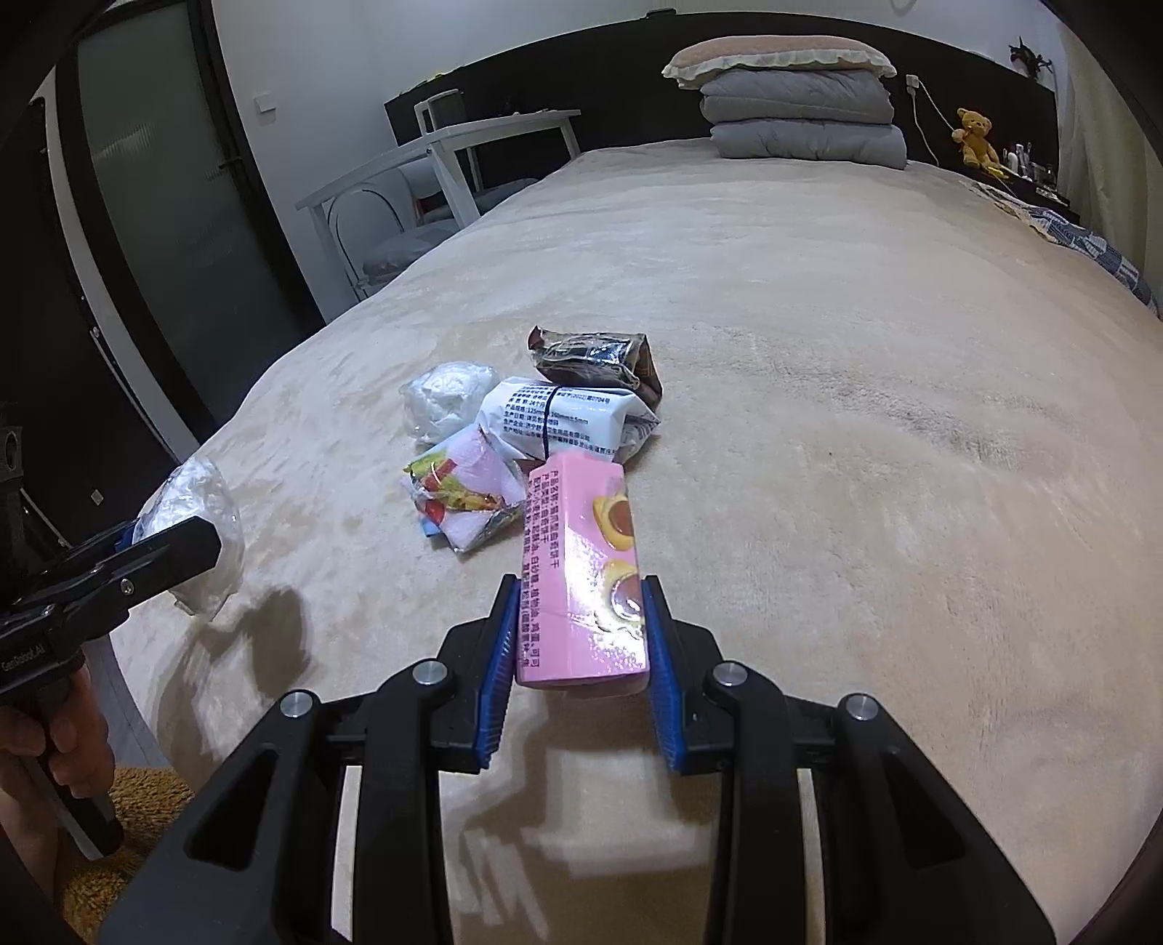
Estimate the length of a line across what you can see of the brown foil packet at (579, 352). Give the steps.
Actual size ≈ 6.2 cm
Edge pixels: (529, 340), (657, 373)
Apparent size = √((657 − 529)² + (373 − 340)²) = 132 px
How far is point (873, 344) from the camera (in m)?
0.217
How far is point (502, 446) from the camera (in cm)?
19.2
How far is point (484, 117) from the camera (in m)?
1.422
